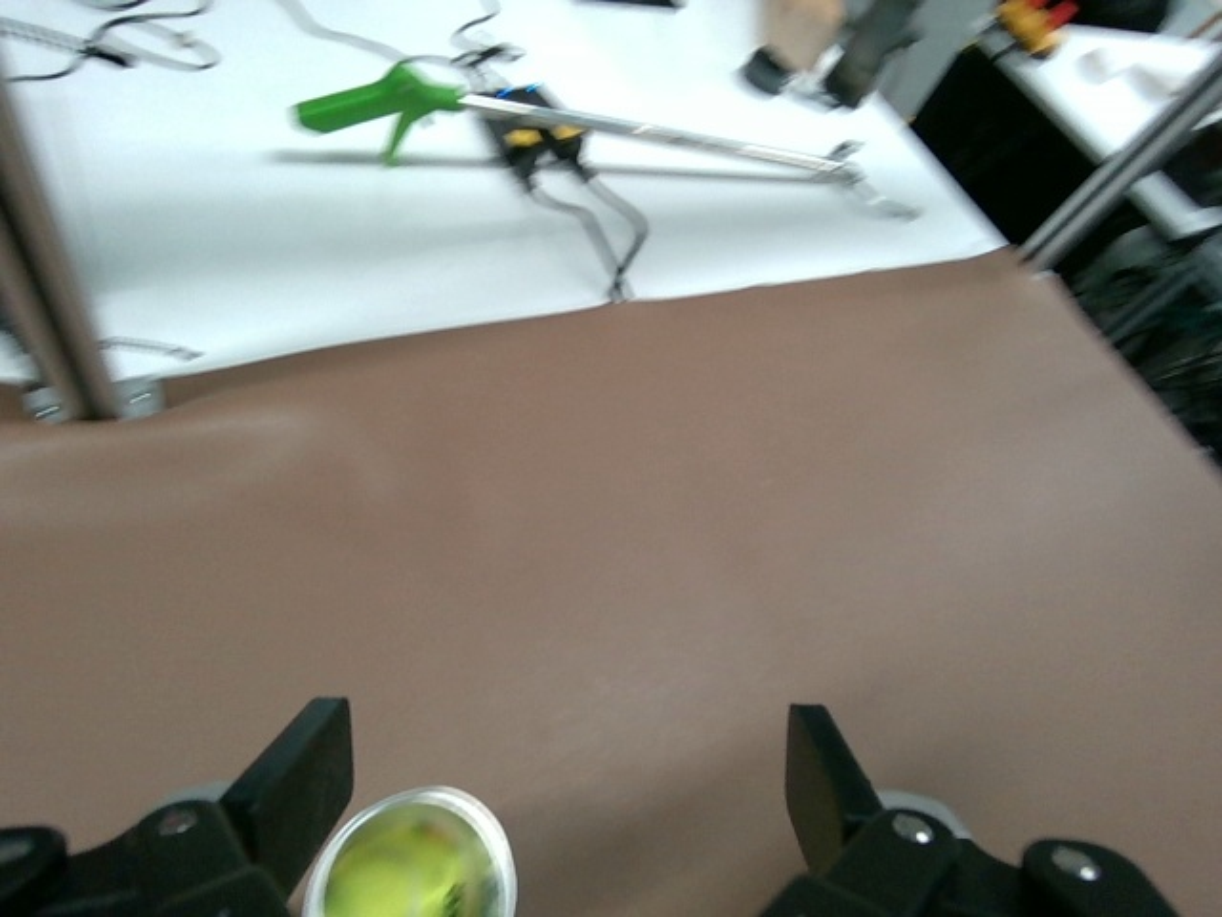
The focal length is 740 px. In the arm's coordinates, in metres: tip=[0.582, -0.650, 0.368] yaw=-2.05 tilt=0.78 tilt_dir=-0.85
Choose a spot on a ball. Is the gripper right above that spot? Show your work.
Ball: at (390, 883)
Where the gripper would land: (448, 863)
Gap right in the image ≈ -0.022 m
Gap up in the image ≈ -0.008 m
Image right, in the arm's axes = (cos(yaw), sin(yaw)) = (cos(-2.05), sin(-2.05)) = (-0.461, -0.887)
Image up, in the arm's axes = (-sin(yaw), cos(yaw)) = (0.887, -0.461)
Move = gap right · image right + gap up · image up = -0.022 · (-0.461, -0.887) + (-0.008) · (0.887, -0.461) = (0.003, 0.023) m
Goal = tip + move = (0.582, -0.650) + (0.003, 0.023) = (0.585, -0.627) m
Distance to move = √(0.003² + 0.023²) = 0.023 m
Lined up (within 0.02 m)? 0.023 ≥ 0.02, so no
